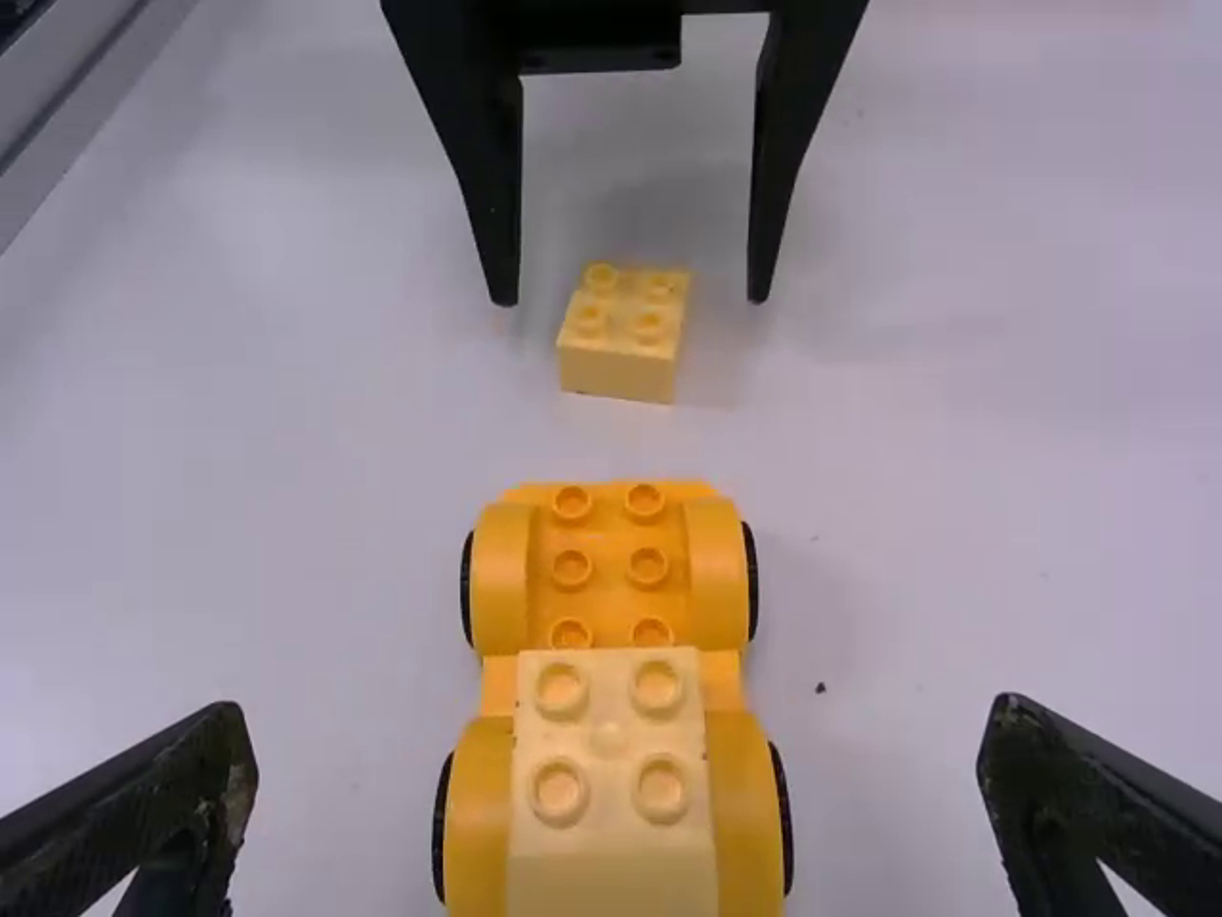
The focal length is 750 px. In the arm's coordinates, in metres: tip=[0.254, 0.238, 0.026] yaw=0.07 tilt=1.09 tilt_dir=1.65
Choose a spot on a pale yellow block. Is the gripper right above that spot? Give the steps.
Pale yellow block: pixel (611, 765)
Going straight down, the gripper lands at: (621, 791)
Error right in the picture: about -0.002 m
Error up in the picture: about 0.003 m
Picture right, in the arm's axes = (cos(yaw), sin(yaw)) = (cos(0.07), sin(0.07)) = (0.998, 0.070)
Picture up, in the arm's axes = (-sin(yaw), cos(yaw)) = (-0.070, 0.998)
Move = error right * picture right + error up * picture up = -0.002 * (0.998, 0.070) + 0.003 * (-0.070, 0.998) = (-0.002, 0.003) m
Target = tip + move = (0.254, 0.238) + (-0.002, 0.003) = (0.252, 0.241) m
Length of the move = sqrt((-0.002)^2 + 0.003^2) = 0.004 m
Lined up (within 0.02 m)? 0.004 < 0.02, so yes
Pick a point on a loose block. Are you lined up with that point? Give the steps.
Loose block: pixel (625, 335)
Going straight down, the gripper lands at: (621, 791)
Error right in the picture: about 0.001 m
Error up in the picture: about 0.117 m
Picture right, in the arm's axes = (cos(yaw), sin(yaw)) = (cos(0.07), sin(0.07)) = (0.998, 0.070)
Picture up, in the arm's axes = (-sin(yaw), cos(yaw)) = (-0.070, 0.998)
Move = error right * picture right + error up * picture up = 0.001 * (0.998, 0.070) + 0.117 * (-0.070, 0.998) = (-0.007, 0.117) m
Target = tip + move = (0.254, 0.238) + (-0.007, 0.117) = (0.247, 0.355) m
Length of the move = sqrt((-0.007)^2 + 0.117^2) = 0.117 m
Lined up (within 0.02 m)? 0.117 >= 0.02, so no
